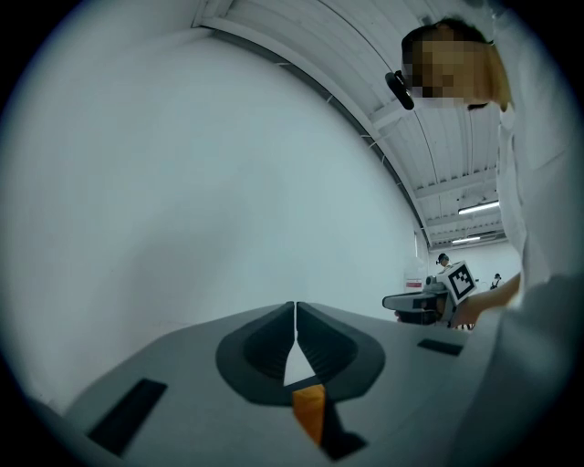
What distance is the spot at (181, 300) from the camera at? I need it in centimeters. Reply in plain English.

Relative to the camera, the spot at (181, 300) sits at a depth of 28.6 centimeters.

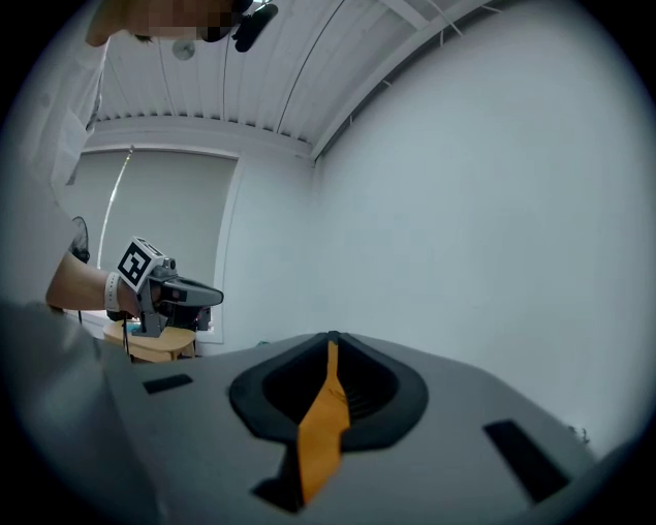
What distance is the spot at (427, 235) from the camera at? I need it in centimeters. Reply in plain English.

Relative to the camera, the spot at (427, 235) sits at a depth of 62.7 centimeters.

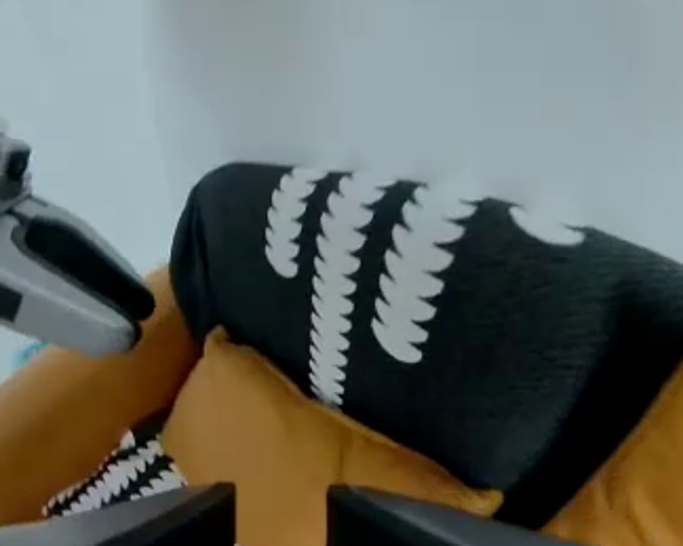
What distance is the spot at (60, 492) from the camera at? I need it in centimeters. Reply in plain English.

Relative to the camera, the spot at (60, 492) sits at a depth of 28.3 centimeters.

